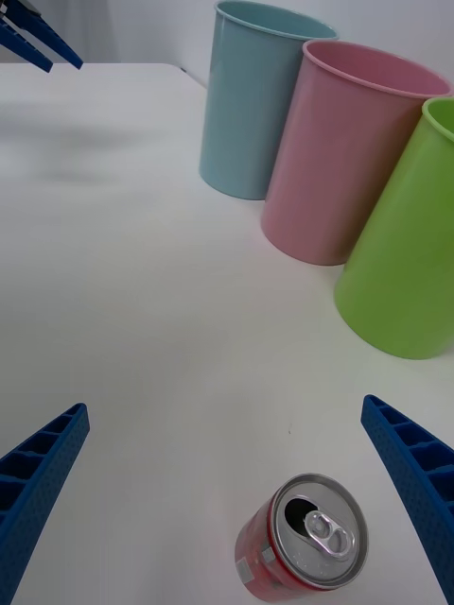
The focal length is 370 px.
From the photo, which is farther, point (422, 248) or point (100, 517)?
point (422, 248)

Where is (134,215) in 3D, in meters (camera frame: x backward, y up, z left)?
(-0.505, 0.123, 0.120)

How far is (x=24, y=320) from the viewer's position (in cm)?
36.3

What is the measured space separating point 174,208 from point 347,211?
0.777 feet

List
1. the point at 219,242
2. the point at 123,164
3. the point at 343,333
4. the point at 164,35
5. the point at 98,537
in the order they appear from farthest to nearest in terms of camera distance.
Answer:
the point at 164,35, the point at 123,164, the point at 219,242, the point at 343,333, the point at 98,537

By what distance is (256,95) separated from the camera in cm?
46.3

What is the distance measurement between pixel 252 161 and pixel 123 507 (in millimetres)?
453

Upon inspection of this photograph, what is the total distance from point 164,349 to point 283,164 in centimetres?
26.9

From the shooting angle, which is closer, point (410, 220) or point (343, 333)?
point (410, 220)

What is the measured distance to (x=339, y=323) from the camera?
0.434m

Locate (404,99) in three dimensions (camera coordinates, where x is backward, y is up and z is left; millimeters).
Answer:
(-344, 193, -170)

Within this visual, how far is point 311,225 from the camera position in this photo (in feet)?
1.514

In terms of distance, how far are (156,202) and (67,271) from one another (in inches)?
7.07

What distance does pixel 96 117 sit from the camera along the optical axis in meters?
0.682

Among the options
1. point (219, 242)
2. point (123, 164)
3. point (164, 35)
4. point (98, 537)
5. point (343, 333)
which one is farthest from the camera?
point (164, 35)

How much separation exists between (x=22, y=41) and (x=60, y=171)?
183 mm

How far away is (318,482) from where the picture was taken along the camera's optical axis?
206 mm

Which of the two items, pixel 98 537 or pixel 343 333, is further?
pixel 343 333

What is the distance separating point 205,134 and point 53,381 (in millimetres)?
413

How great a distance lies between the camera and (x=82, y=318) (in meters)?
0.377

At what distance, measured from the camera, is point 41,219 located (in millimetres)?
468

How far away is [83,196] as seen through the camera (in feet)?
1.689

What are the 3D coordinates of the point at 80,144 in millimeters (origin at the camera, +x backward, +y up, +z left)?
(-609, 267, 235)
